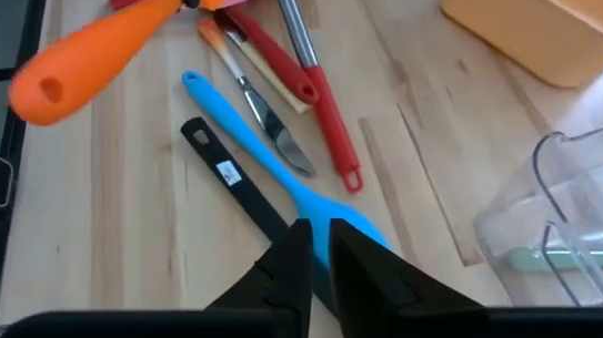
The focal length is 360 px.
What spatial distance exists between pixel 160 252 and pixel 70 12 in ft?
1.067

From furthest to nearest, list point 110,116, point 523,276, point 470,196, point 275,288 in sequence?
1. point 110,116
2. point 470,196
3. point 523,276
4. point 275,288

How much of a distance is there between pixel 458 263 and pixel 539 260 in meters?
0.061

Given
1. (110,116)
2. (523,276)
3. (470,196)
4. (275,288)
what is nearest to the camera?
(275,288)

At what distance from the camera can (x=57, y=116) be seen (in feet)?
0.341

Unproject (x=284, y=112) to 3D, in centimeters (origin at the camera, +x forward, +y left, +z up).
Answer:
(35.6, 1.7, 5.5)

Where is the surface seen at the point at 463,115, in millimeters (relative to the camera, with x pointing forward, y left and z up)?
(357, -158, 52)

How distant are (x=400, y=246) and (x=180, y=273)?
6.99 inches

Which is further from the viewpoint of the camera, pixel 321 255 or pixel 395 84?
pixel 395 84

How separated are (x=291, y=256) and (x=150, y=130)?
1.005ft

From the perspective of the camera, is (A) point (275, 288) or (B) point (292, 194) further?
(B) point (292, 194)

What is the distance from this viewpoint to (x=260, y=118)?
1.149 ft

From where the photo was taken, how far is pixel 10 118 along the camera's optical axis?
13.75 inches

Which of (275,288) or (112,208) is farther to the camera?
(112,208)

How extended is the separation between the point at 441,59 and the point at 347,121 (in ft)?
0.435

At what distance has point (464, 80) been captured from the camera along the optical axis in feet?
1.237

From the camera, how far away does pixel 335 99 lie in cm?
36.4

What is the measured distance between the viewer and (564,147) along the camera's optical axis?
1.119ft

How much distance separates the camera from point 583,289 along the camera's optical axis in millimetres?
272

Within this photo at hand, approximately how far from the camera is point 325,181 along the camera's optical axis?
0.322m

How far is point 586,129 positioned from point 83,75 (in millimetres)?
416

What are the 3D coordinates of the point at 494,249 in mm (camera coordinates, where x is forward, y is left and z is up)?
(293, -156, -65)

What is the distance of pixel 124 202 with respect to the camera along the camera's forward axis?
30.9 centimetres
